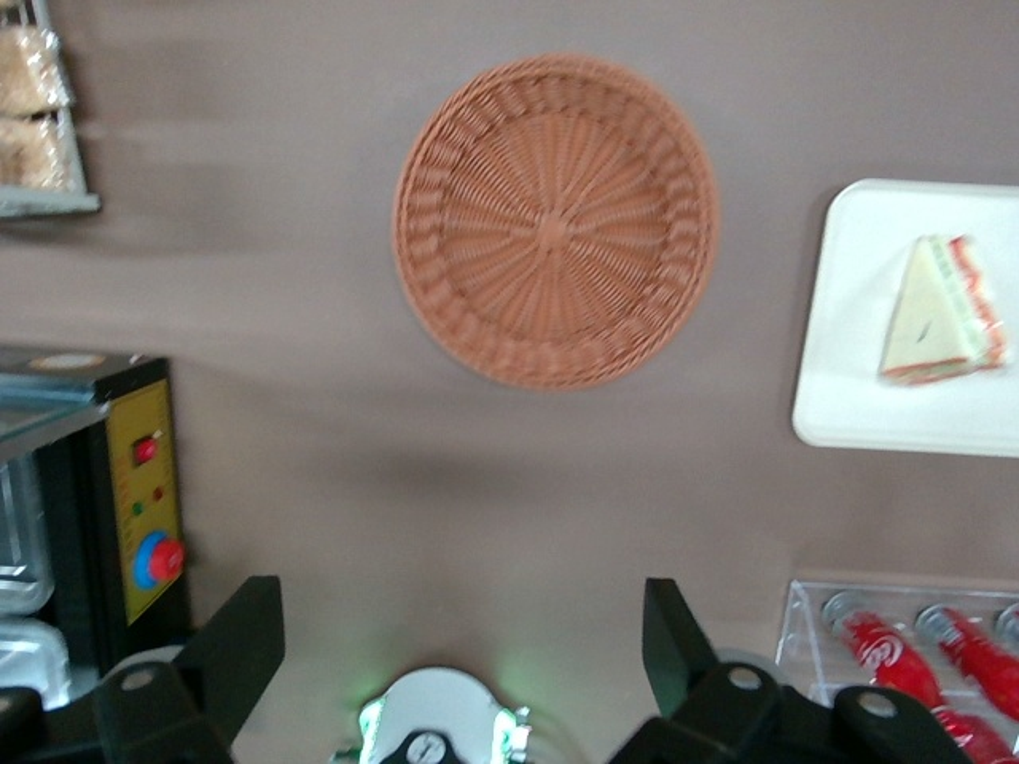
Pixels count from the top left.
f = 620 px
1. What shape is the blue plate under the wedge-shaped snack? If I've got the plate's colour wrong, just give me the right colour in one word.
White
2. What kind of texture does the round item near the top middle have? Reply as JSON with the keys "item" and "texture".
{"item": "round basket", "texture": "woven wicker"}
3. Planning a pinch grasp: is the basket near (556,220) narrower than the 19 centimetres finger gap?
no
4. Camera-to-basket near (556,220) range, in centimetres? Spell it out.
fifty-nine centimetres
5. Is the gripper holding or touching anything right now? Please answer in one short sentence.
No, the gripper's open jaws aren't holding anything.
